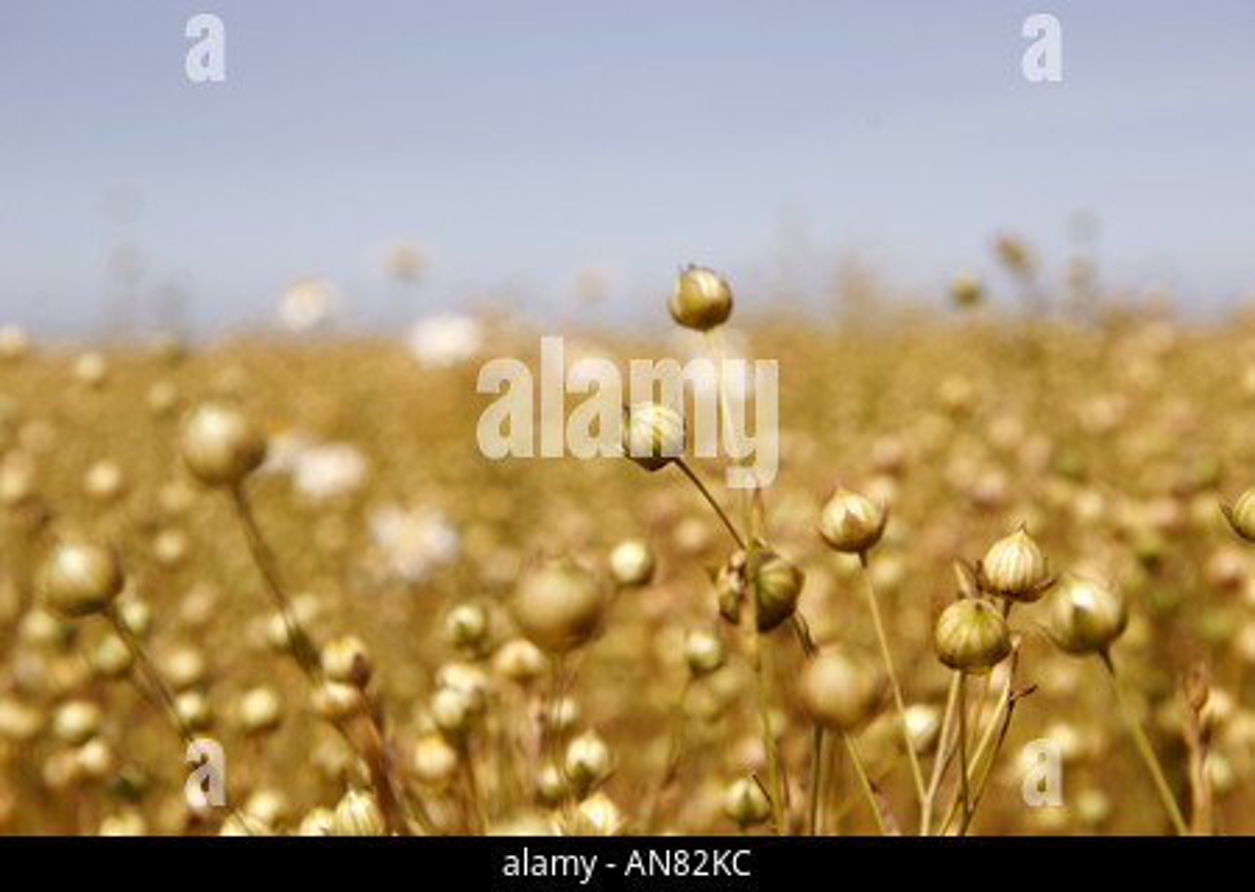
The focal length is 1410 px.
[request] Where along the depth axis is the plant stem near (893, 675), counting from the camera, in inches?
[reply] Roughly 5.4 in from the viewpoint.
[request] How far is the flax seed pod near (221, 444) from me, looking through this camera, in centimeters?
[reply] Looks like 13.8 cm.
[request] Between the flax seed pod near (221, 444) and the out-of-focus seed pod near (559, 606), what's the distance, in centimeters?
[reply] Roughly 3.9 cm in a straight line.
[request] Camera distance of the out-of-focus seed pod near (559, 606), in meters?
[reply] Roughly 0.124 m from the viewpoint.
